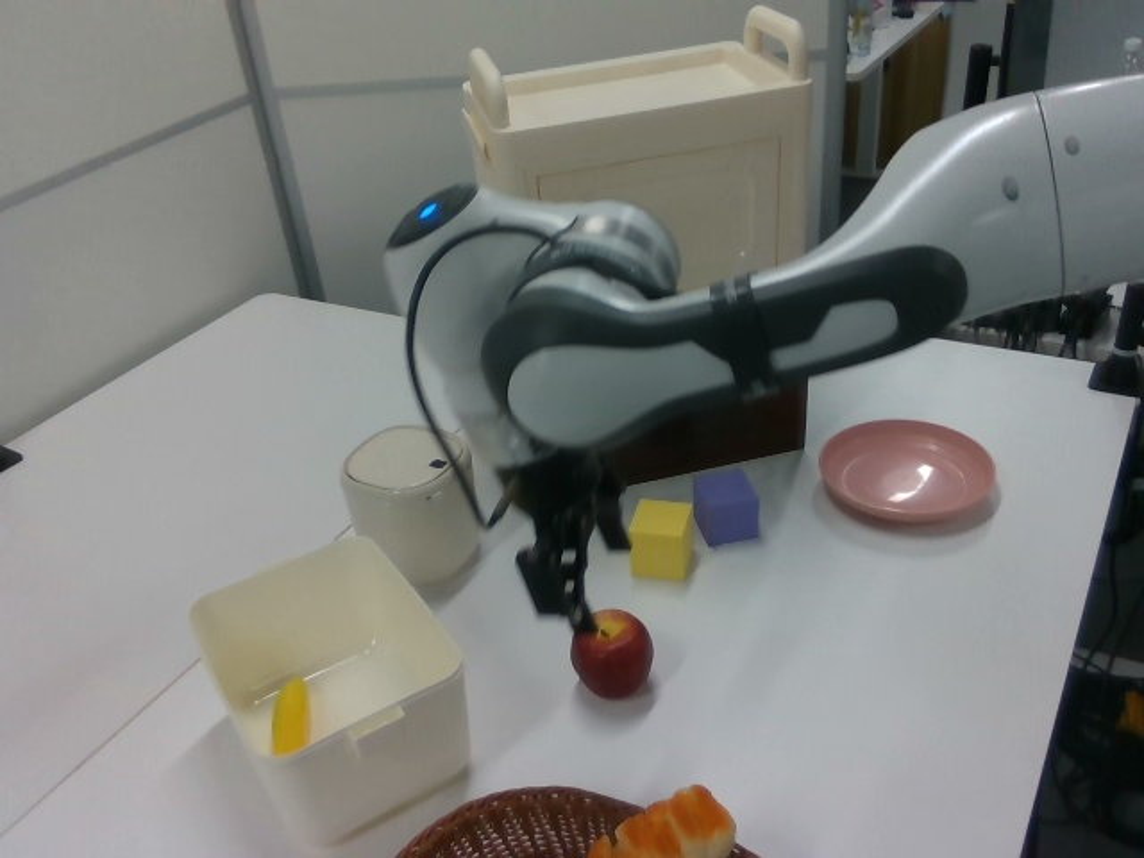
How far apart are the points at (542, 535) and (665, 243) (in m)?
0.24
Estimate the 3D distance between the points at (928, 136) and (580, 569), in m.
0.38
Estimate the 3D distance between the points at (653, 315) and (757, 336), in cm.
5.5
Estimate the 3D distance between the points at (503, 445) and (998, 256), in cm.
33.1
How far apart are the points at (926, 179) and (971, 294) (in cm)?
6.3
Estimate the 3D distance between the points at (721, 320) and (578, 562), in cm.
29.1
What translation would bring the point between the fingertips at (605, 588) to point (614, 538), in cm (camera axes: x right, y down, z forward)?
0.8, -3.7, 2.3
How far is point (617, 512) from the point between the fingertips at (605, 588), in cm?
6.2
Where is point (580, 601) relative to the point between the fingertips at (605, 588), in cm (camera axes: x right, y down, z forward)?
-2.0, -0.1, -6.6
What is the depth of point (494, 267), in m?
0.66
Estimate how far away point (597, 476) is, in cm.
78.1
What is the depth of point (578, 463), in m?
0.76
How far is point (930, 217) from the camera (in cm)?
54.8
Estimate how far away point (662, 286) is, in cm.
63.8
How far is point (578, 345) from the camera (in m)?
0.57
